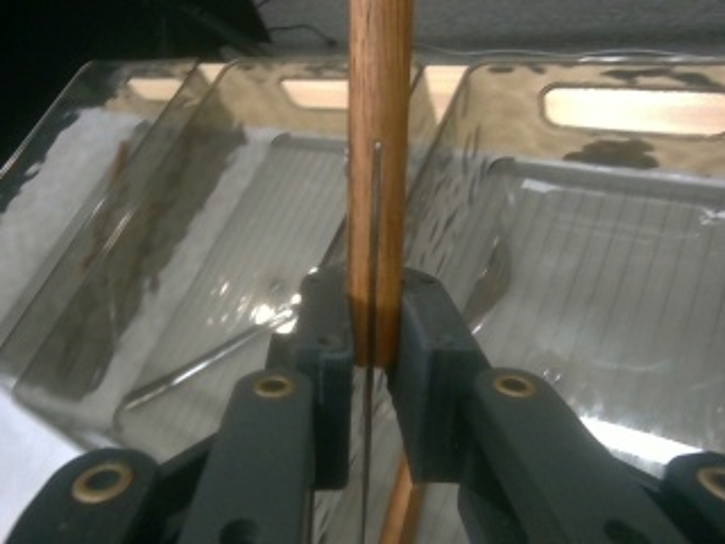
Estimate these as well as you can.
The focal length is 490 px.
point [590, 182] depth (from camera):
290mm
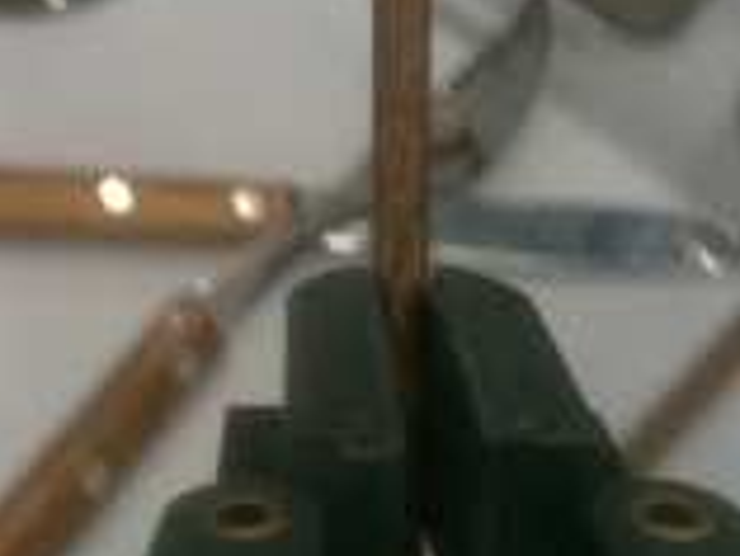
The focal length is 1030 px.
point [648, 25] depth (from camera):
231mm
